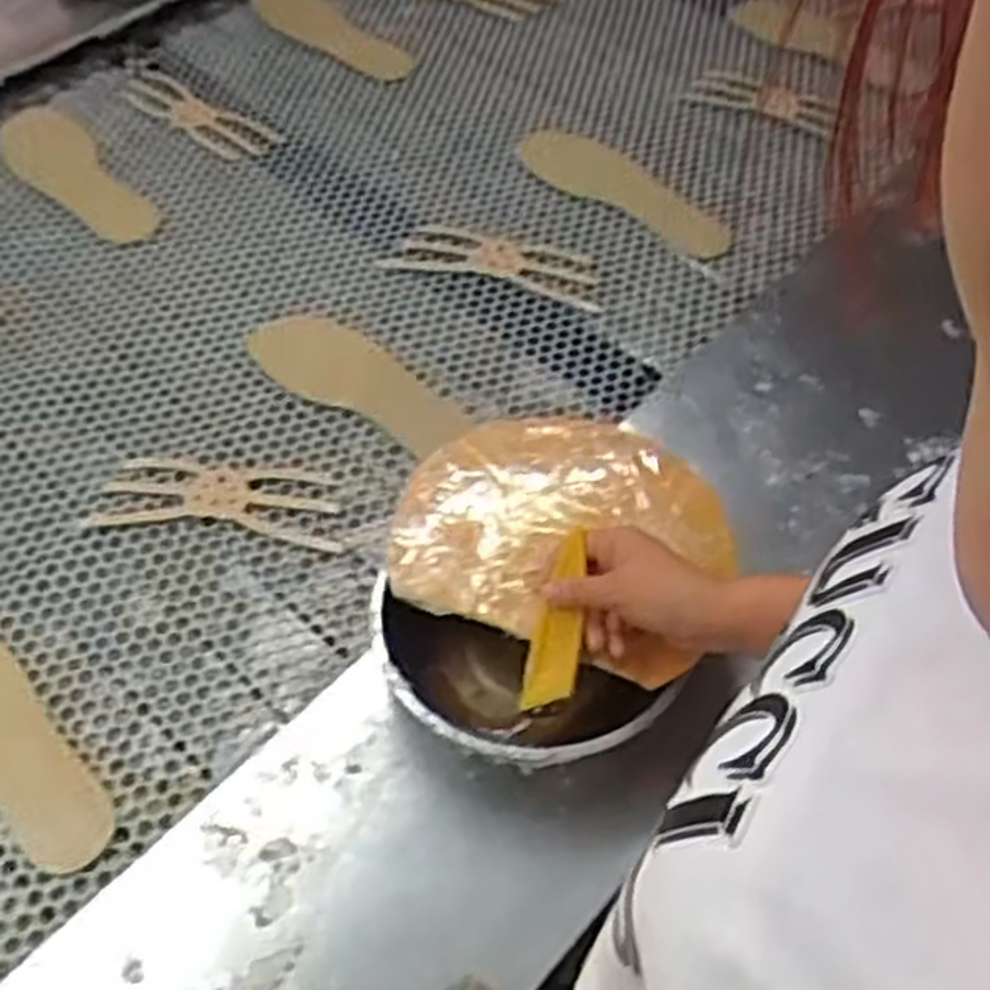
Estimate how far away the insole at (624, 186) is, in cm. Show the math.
Endpoints: (524, 138), (730, 246)
Actual size ~ 24.4 cm
Apparent size = sqrt((730 - 524)**2 + (246 - 138)**2) = 233 px
Focal length ~ 1050 px
Depth = focal length * actual size / apparent size = 1050 * 24.4 / 233 = 110.0 cm
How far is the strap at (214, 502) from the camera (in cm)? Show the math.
Endpoints: (102, 486), (340, 512)
Actual size ~ 20.1 cm
Apparent size = sqrt((340 - 102)**2 + (512 - 486)**2) = 239 px
Depth = focal length * actual size / apparent size = 1050 * 20.1 / 239 = 88.3 cm
